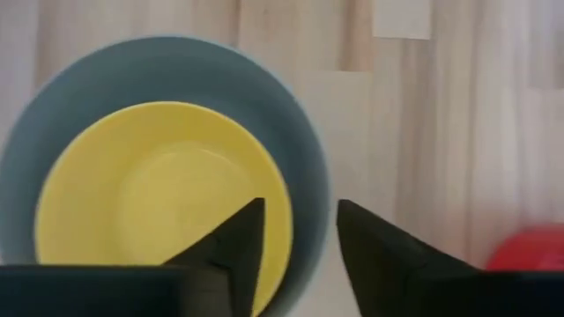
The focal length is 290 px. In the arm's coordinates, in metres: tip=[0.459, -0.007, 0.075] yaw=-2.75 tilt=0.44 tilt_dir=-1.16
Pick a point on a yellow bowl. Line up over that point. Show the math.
Yellow bowl: at (150, 202)
Going straight down, the gripper lands at: (299, 202)
Gap right in the image ~ -0.086 m
Gap up in the image ~ -0.002 m
Image right, in the arm's axes = (cos(yaw), sin(yaw)) = (cos(-2.75), sin(-2.75)) = (-0.924, -0.382)
Image up, in the arm's axes = (-sin(yaw), cos(yaw)) = (0.382, -0.924)
Move = gap right * image right + gap up * image up = -0.086 * (-0.924, -0.382) + (-0.002) * (0.382, -0.924) = (0.079, 0.035) m
Goal = tip + move = (0.459, -0.007) + (0.079, 0.035) = (0.538, 0.028) m
Length of the move = sqrt(0.079**2 + 0.035**2) = 0.086 m
Lined up before the move (within 0.02 m)? 0.086 >= 0.02, so no
